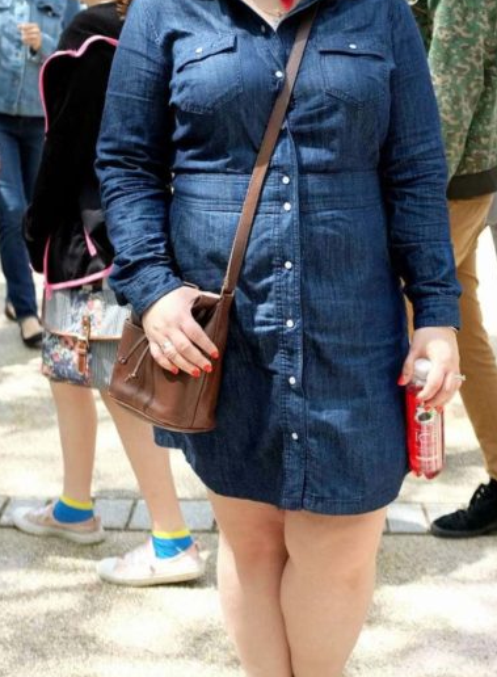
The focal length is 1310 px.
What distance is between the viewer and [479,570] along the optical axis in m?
3.98

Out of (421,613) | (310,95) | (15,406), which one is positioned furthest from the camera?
(15,406)

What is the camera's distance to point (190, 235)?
2.52 meters

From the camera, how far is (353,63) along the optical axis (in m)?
2.42

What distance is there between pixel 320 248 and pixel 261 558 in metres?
0.72

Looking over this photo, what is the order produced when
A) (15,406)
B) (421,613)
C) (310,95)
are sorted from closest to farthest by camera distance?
(310,95)
(421,613)
(15,406)

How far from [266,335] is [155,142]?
0.45 m

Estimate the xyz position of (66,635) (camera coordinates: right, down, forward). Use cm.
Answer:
(-49, 80, 357)

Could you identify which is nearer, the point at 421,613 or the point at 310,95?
the point at 310,95

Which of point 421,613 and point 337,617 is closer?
point 337,617

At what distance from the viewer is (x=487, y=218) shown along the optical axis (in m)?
4.48

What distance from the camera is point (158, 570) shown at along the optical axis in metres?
3.85

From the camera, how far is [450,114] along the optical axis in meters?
3.70

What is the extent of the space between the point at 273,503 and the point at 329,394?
0.25 meters

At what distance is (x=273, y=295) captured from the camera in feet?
8.08

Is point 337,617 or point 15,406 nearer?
point 337,617

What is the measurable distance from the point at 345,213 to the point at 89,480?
197 centimetres

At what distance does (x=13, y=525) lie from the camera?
4328mm

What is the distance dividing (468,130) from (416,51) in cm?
130

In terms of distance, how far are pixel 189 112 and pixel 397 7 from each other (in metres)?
0.47

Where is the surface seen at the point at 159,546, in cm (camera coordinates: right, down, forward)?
(-26, 61, 387)

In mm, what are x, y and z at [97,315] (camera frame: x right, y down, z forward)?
(-433, -66, 3778)

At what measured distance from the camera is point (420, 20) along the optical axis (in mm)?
3782
